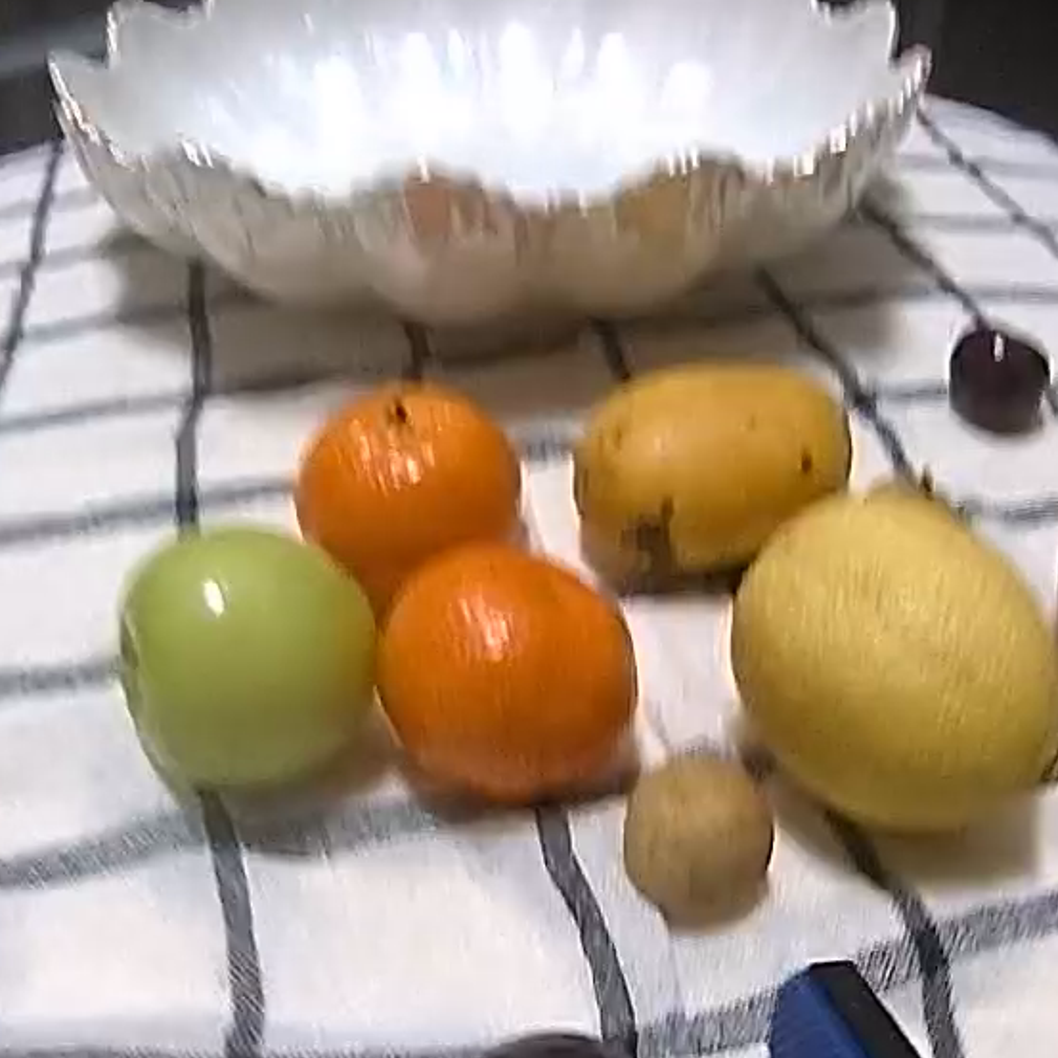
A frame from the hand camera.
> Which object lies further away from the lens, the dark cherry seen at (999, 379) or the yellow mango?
dark cherry
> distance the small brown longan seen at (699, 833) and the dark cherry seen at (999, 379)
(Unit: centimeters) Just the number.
17.8
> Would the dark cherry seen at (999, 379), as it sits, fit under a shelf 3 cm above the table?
Yes.
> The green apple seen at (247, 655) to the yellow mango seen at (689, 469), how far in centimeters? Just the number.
10.2
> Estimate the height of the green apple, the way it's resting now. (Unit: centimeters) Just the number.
4.2
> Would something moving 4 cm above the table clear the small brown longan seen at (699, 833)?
Yes.
